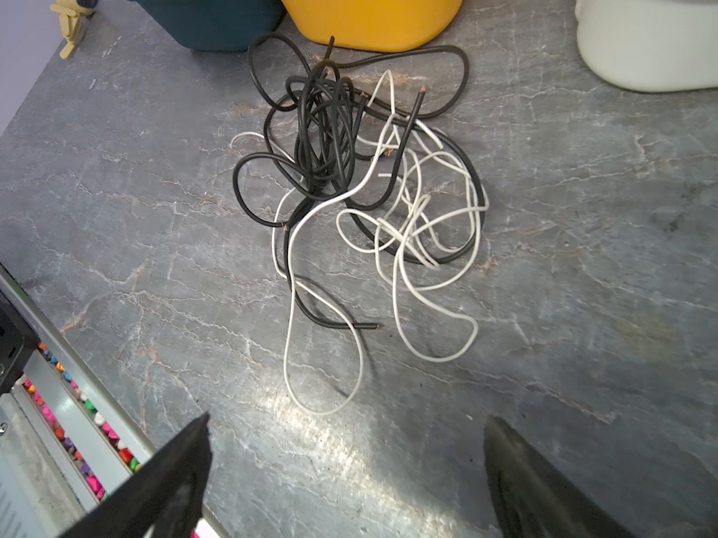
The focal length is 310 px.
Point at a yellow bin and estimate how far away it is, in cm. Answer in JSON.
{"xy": [375, 25], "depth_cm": 20.5}
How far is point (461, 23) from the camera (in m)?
0.218
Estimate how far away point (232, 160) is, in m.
0.262
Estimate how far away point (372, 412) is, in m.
0.167
